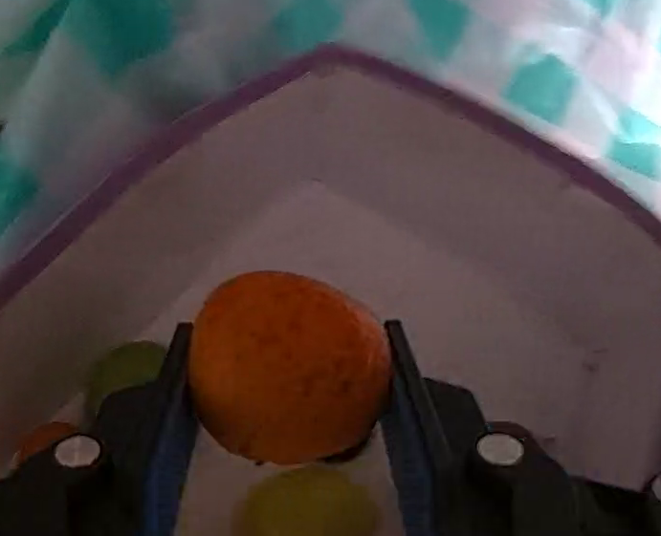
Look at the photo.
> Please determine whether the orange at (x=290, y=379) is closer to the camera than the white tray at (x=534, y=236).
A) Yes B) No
A
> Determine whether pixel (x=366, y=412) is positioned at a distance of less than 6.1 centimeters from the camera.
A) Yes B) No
B
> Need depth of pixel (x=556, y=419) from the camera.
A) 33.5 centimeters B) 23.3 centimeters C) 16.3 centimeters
A
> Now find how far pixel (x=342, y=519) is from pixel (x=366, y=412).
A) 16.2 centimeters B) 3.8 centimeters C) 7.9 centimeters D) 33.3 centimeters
A
